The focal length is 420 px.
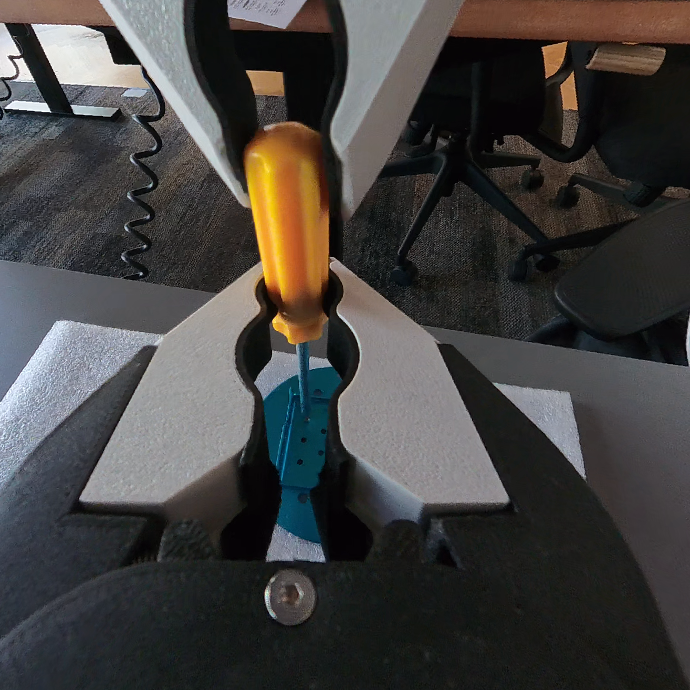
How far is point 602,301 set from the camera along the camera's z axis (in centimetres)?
38.8

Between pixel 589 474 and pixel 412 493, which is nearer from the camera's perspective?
pixel 412 493

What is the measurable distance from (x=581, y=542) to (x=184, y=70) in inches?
3.79

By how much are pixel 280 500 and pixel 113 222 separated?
1429 millimetres

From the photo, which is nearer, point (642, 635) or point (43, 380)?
point (642, 635)

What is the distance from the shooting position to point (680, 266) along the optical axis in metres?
0.402

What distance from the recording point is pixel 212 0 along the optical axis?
6.4 cm

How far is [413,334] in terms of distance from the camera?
10.0 cm

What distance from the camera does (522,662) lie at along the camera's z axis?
2.00 inches

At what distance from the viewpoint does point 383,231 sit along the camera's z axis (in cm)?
130.5

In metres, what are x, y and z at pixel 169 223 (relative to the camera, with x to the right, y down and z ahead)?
(-0.590, -0.406, 1.304)

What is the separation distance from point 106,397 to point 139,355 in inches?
0.50

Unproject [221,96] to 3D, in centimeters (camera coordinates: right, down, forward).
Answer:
(-2.3, -4.6, 7.2)

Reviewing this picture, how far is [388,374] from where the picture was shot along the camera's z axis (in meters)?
0.090

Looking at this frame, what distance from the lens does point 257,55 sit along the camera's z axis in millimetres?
430

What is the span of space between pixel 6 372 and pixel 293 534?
184 millimetres

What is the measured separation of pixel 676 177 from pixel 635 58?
44.4cm

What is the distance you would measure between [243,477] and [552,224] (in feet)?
4.826

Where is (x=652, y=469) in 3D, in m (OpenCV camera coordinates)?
(0.129, 0.051, 0.203)

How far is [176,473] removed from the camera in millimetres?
68
